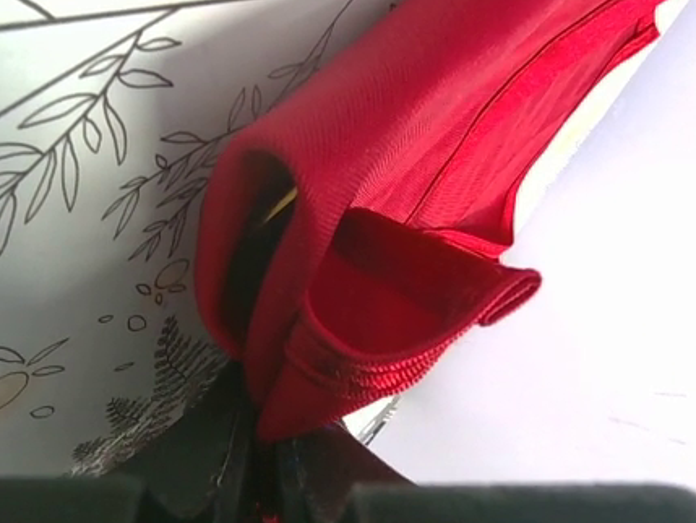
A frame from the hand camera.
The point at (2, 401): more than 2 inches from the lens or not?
yep

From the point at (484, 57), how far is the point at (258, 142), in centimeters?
Looks like 4.6 centimeters.

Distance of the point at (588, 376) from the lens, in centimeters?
About 64.1 centimeters.

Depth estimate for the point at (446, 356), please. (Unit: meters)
Estimated at 0.712 meters.

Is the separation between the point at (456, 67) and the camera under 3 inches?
nope

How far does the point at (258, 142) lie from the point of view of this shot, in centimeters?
Roughly 8.8 centimeters from the viewpoint.

